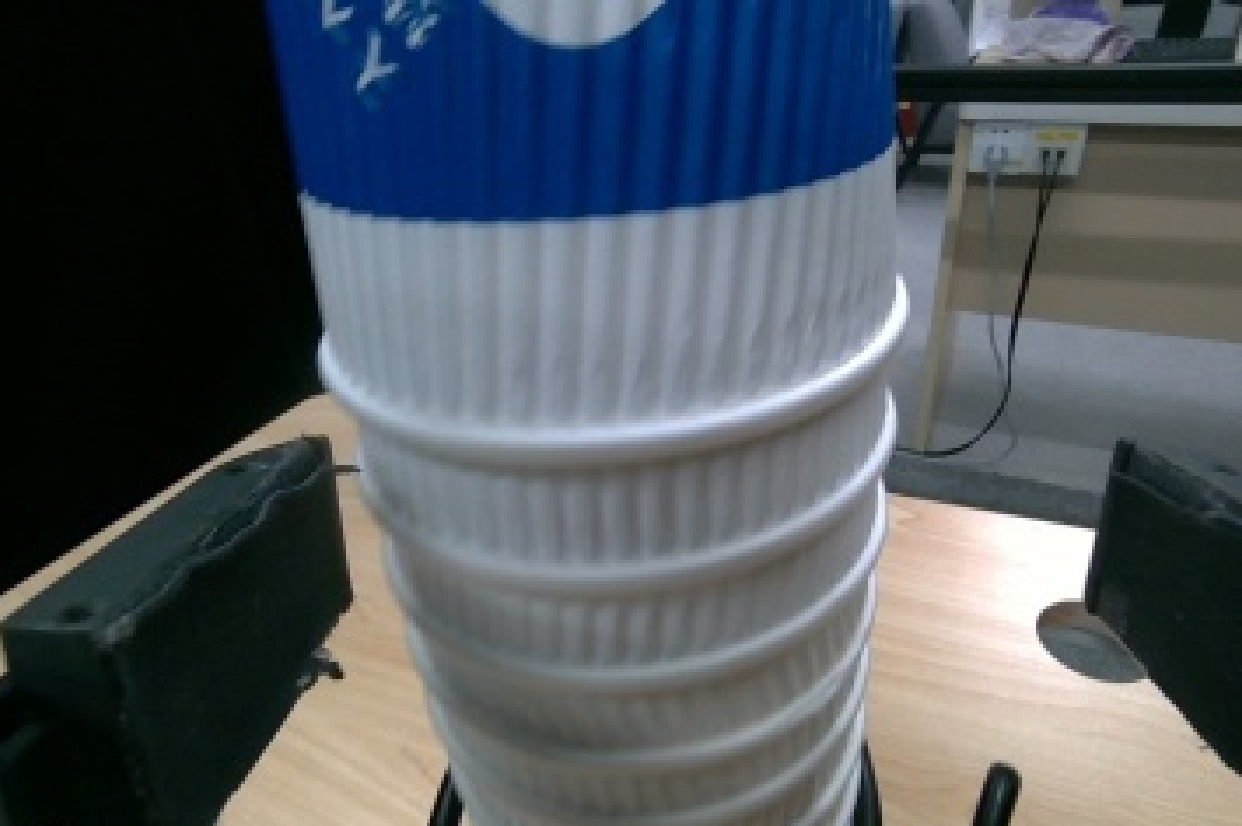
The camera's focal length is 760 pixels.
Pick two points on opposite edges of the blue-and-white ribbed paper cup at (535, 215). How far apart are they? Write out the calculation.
Actual size: about 6.4 cm
Edges: (306, 215), (890, 215)
Size in pixels = 890 - 306 = 584 px
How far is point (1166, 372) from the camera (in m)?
1.860
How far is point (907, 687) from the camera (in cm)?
33.4
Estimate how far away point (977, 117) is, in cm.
125.9
